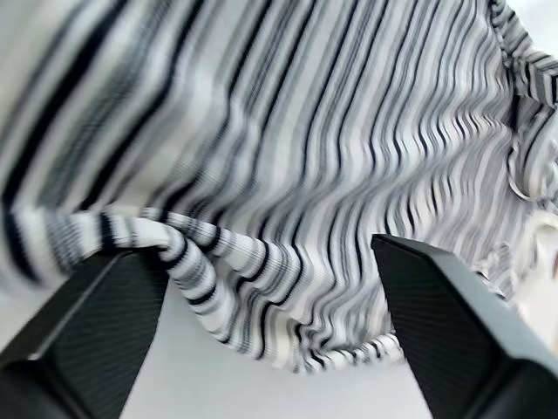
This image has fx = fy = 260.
Input: Nearer to camera: the surface at (302, 155), or the surface at (449, 288)? Reply in plain English.
Output: From the camera's viewpoint, the closer of the surface at (302, 155) and the surface at (449, 288) is the surface at (449, 288).
Input: depth from camera for the surface at (418, 208)
Reply in plain English.
Output: The surface at (418, 208) has a depth from the camera of 17.7 centimeters.
Input: I need to know if the surface at (104, 271) is closer than 3 centimeters to the camera. Write 1 for yes and 0 for no.
Output: 0
